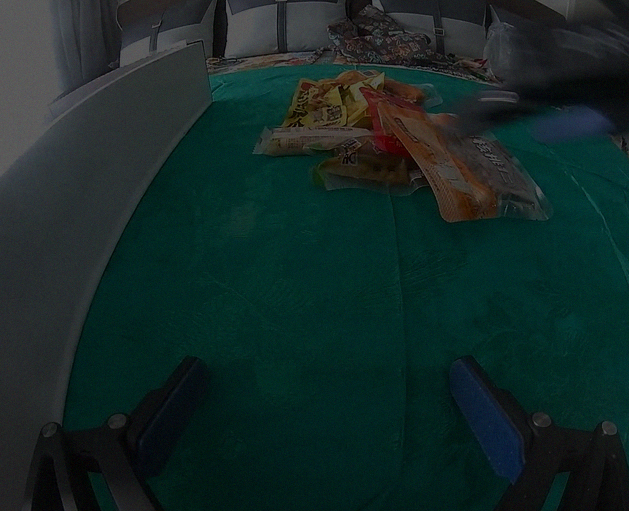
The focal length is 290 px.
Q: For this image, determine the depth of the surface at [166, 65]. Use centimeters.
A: 21.4 cm
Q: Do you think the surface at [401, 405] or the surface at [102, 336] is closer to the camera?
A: the surface at [401, 405]
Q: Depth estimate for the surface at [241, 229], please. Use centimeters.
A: 17.0 cm
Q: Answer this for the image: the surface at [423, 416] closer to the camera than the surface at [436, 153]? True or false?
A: true
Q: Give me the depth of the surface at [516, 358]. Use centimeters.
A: 10.6 cm
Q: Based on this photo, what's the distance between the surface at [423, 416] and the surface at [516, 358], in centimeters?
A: 5.7 cm
